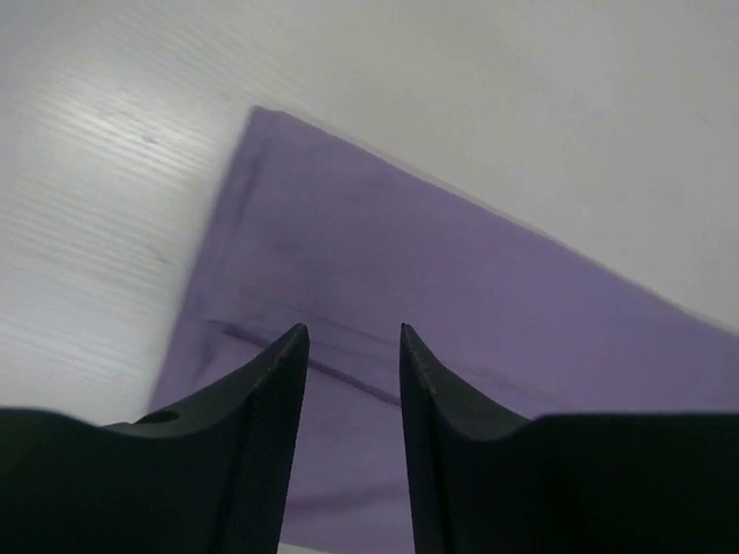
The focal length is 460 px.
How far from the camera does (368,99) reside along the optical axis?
0.248m

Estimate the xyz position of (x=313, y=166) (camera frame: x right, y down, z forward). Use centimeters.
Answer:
(-3.0, -6.1, 24.3)

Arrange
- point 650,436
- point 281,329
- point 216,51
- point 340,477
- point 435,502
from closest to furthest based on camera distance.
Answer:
point 650,436, point 435,502, point 216,51, point 281,329, point 340,477

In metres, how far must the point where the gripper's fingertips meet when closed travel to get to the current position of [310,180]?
0.121

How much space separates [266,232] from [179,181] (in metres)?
0.050

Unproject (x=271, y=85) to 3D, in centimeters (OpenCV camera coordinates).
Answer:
(-5.0, -10.0, 23.2)

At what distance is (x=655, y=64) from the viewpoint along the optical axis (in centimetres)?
30.1

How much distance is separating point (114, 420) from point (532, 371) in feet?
0.860

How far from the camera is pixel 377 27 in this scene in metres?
0.242

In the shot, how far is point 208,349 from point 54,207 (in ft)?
0.331

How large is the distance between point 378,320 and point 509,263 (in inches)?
3.73

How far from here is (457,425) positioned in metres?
0.070

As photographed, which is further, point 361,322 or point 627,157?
point 627,157

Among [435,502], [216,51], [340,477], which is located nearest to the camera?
[435,502]

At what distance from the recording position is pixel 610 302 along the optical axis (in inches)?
12.81

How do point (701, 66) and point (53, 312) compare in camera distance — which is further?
point (701, 66)

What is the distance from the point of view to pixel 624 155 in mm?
306

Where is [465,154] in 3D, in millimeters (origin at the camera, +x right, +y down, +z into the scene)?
(58, -76, 271)

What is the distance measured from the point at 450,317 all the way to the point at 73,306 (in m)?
0.210

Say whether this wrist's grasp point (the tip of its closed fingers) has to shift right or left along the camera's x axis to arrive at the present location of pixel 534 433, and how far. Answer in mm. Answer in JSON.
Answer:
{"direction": "right", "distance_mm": 19}

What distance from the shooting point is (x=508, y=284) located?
0.973 ft

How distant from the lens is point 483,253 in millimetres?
286

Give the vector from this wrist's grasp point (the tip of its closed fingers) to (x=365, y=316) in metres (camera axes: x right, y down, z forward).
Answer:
(0.004, 0.004, 0.121)

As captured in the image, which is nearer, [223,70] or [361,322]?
[223,70]

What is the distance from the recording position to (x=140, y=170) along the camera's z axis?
22.2 cm

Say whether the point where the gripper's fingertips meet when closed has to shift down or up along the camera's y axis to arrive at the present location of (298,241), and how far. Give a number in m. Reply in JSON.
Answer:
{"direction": "up", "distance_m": 0.038}

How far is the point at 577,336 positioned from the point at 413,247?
0.145 metres
